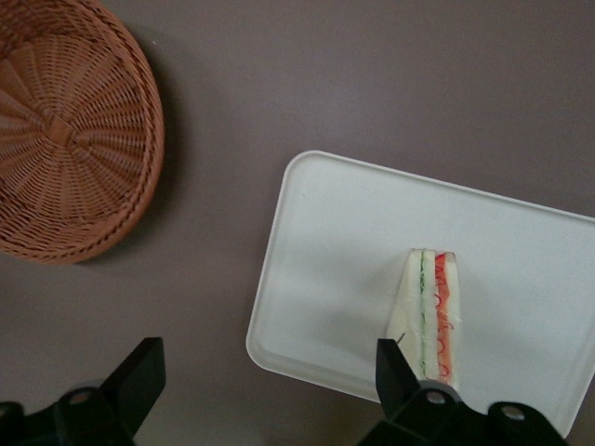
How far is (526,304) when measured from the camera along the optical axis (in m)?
0.39

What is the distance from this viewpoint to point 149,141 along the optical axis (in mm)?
358

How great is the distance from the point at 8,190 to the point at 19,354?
0.736 feet

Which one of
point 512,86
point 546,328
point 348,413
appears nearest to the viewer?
point 512,86

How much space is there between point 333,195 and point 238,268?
0.14 metres

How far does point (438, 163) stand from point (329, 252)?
151 mm

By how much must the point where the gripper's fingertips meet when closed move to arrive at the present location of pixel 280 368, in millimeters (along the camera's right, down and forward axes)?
(-12, 118, 272)

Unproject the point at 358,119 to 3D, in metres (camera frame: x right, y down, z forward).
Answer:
(0.063, -0.117, 0.387)

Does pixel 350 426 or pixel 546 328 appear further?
pixel 350 426

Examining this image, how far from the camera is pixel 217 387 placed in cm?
45.6

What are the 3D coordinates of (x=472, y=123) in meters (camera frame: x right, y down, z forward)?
(0.179, -0.109, 0.373)

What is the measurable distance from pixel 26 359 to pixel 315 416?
39.6 centimetres

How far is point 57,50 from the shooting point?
404mm

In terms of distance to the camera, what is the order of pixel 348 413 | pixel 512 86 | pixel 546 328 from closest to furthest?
pixel 512 86, pixel 546 328, pixel 348 413

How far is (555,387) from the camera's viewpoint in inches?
15.69

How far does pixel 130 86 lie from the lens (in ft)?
1.30

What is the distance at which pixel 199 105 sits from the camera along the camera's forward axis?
40.5cm

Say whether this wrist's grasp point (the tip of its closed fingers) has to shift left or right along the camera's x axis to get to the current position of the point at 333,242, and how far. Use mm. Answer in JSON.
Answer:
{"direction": "right", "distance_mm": 50}

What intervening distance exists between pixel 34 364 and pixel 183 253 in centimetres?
27.3

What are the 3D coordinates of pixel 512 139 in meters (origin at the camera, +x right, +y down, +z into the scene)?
(0.220, -0.091, 0.370)

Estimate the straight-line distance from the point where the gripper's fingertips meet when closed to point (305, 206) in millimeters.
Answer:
255

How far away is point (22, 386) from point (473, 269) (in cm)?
60.4

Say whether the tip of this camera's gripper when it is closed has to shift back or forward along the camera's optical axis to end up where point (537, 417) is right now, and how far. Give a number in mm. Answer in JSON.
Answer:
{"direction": "back", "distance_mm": 70}

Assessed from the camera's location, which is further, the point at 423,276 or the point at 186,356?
the point at 186,356

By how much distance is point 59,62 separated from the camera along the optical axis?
0.41 metres

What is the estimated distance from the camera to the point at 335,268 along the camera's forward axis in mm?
413

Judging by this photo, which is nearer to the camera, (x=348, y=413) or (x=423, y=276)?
(x=423, y=276)
